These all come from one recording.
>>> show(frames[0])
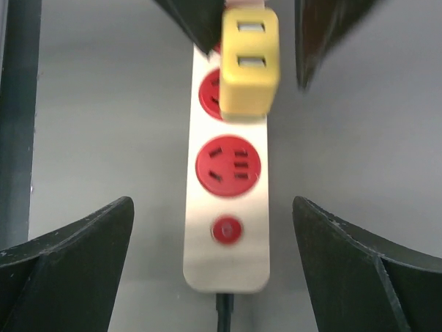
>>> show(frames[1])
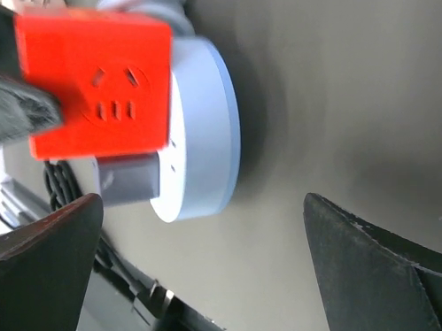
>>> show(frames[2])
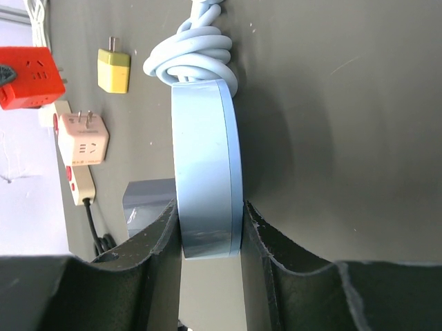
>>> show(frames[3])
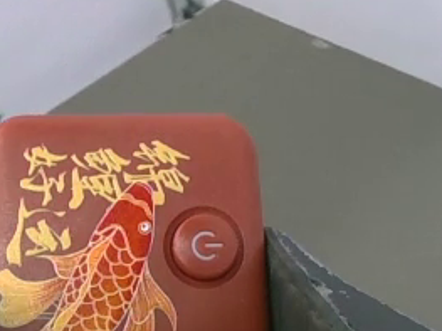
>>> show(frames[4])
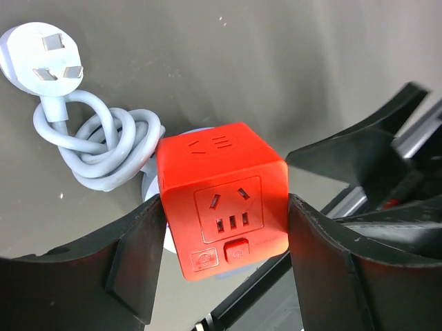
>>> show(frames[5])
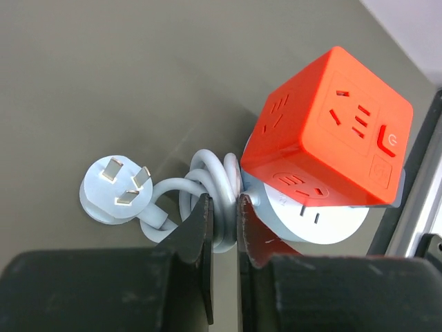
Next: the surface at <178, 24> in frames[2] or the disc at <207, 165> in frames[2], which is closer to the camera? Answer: the disc at <207, 165> in frames[2]
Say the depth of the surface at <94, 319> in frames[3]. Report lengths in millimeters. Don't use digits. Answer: one hundred fifteen millimetres
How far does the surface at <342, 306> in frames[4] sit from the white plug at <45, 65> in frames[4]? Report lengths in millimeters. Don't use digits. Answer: one hundred seventy millimetres
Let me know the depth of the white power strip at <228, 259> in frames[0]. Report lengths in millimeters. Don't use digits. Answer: one hundred forty-seven millimetres
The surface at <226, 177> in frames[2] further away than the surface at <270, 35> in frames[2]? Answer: no
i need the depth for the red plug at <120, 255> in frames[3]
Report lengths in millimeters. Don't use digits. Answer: one hundred nineteen millimetres
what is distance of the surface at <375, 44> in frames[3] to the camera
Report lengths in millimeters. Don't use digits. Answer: five hundred fifty-five millimetres
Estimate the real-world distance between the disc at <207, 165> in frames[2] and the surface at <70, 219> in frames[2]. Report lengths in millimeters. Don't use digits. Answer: six hundred ninety-eight millimetres
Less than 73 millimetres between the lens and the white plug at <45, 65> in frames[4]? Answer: no
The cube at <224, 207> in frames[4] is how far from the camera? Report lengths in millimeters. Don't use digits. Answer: one hundred twenty-three millimetres
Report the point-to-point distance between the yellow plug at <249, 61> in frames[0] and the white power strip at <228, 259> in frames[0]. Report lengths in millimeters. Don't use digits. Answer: ninety-seven millimetres
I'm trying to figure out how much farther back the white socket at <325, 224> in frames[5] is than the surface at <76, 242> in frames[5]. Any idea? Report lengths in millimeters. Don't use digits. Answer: twenty-nine millimetres
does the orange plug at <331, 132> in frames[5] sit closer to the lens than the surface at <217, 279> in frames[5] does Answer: yes
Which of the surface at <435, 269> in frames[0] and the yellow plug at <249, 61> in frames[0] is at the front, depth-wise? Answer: the surface at <435, 269> in frames[0]
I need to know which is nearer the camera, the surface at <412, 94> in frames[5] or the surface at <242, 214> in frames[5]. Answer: the surface at <242, 214> in frames[5]
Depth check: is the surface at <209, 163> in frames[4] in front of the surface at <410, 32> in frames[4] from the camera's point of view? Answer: yes
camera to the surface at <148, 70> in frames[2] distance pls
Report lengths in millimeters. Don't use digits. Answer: one hundred ninety millimetres
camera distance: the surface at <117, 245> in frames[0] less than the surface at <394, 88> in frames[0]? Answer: yes
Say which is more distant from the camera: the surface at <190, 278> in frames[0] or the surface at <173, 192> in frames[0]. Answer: the surface at <173, 192> in frames[0]
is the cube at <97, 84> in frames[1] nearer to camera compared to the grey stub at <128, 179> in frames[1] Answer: yes
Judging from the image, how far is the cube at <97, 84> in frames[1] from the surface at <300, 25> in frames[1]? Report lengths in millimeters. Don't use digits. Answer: ninety-six millimetres
